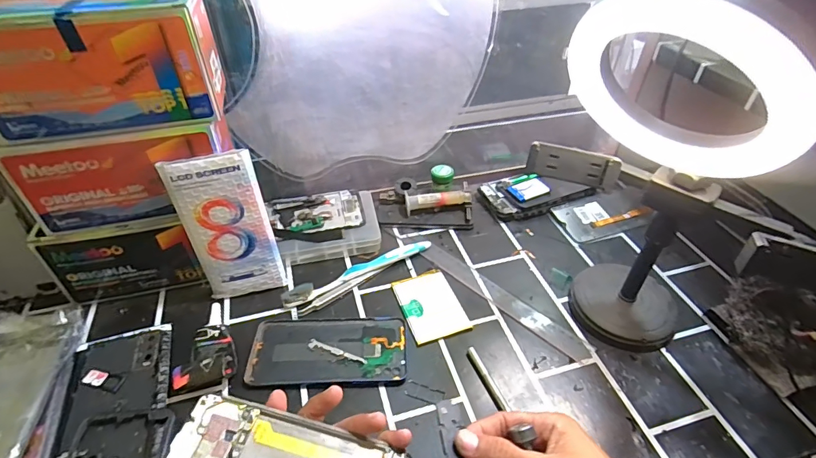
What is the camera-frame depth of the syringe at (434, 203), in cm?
58.0
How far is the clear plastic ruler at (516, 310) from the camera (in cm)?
48.4
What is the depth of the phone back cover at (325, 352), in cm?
42.8
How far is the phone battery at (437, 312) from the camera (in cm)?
47.3
